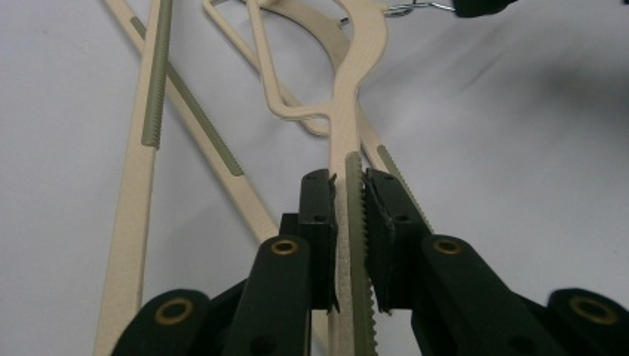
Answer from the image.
<question>the depth at point x=261, y=141? Roughly is fine.</question>
<answer>186 mm</answer>
<question>the depth at the white tabletop at pixel x=518, y=149? Roughly is fine.</question>
<answer>192 mm</answer>
<question>the depth at point x=448, y=175? Roughly is fine.</question>
<answer>181 mm</answer>
<question>the depth at point x=534, y=275? Roughly is fine.</question>
<answer>157 mm</answer>
<question>the depth at point x=17, y=214? Roughly is fine.</question>
<answer>159 mm</answer>
<question>the depth at point x=48, y=212? Roughly is fine.</question>
<answer>160 mm</answer>
